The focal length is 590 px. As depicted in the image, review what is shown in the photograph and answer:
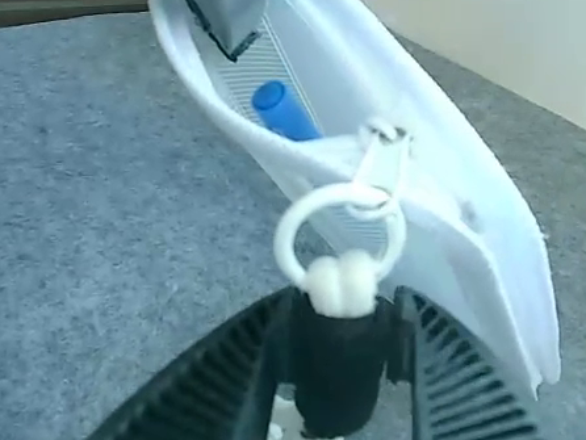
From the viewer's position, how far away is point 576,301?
1.044 ft

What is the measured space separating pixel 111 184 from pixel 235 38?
23.9 centimetres

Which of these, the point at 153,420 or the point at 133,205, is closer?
the point at 153,420

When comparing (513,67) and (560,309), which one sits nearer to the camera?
(560,309)

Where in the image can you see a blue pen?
(284, 112)

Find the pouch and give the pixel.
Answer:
(453, 184)

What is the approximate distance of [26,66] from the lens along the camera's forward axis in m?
0.476

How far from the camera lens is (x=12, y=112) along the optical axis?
0.421m

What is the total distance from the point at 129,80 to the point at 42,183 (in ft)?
0.468

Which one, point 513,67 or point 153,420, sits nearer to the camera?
point 153,420

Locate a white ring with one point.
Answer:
[338,227]

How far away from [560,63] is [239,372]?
1.661 ft

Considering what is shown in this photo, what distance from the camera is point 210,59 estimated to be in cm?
16.1

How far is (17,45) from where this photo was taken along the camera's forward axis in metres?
0.502

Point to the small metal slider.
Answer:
(384, 138)

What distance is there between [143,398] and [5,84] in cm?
42.1

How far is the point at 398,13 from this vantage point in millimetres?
662

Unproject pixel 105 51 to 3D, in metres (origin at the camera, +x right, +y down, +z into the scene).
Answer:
(-0.157, -0.142, 0.512)

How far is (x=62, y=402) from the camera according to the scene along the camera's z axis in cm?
25.5

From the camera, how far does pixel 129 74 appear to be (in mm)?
485

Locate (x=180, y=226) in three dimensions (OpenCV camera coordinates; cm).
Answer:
(-6.3, 0.4, 34.5)
